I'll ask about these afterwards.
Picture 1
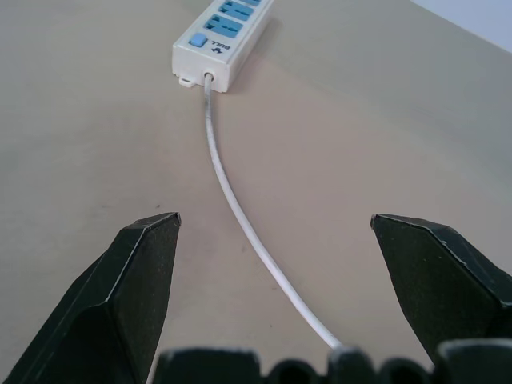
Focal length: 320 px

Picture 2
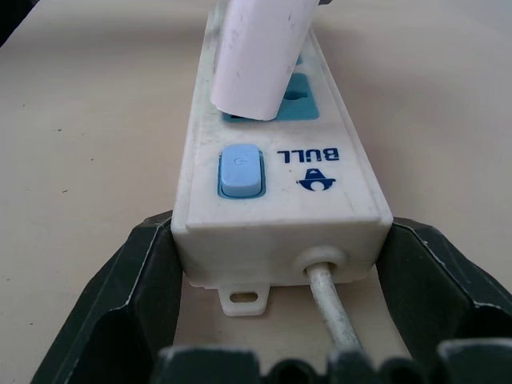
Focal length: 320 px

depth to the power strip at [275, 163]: 9.0 cm
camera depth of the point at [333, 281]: 9.1 cm
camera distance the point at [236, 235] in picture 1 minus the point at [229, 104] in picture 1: -7.2 cm
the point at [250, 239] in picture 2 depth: 7.9 cm
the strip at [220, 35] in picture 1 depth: 30.4 cm
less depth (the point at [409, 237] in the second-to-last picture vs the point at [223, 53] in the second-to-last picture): The point at [409, 237] in the second-to-last picture
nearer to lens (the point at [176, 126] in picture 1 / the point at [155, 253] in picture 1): The point at [155, 253] in picture 1
